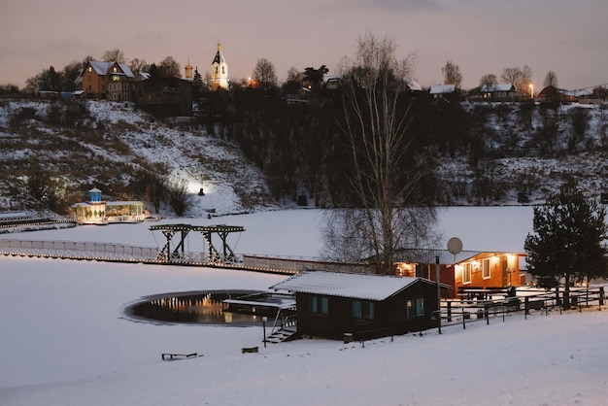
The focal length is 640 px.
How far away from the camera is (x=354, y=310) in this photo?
885 inches

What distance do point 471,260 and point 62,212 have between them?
61393mm

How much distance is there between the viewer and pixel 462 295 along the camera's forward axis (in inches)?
1152

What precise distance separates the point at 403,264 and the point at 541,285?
283 inches

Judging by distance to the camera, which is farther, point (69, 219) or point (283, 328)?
point (69, 219)

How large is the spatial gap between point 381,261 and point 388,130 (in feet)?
19.6

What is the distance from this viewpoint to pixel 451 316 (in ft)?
79.7

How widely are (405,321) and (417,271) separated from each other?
28.2ft

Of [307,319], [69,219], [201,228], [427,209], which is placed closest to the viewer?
[307,319]

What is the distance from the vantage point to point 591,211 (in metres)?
24.8

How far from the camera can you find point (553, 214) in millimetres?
25000

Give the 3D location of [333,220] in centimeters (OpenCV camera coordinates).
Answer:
(144, 88, 3123)

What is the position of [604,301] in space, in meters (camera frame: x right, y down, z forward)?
(11.68, 3.83, 24.89)

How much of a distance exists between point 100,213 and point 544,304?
59765 millimetres

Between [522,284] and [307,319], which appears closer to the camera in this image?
[307,319]

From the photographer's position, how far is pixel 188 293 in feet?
112

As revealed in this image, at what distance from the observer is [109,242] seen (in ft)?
179

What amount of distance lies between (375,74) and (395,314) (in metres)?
12.7

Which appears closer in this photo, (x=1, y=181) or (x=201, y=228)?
(x=201, y=228)

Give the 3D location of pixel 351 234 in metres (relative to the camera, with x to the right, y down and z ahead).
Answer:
(2.17, 1.46, 29.58)

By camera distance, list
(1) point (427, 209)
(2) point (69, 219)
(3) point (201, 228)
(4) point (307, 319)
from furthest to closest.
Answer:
(2) point (69, 219) > (3) point (201, 228) > (1) point (427, 209) > (4) point (307, 319)

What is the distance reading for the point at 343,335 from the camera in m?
22.6

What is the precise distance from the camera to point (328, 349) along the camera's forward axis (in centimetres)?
1998
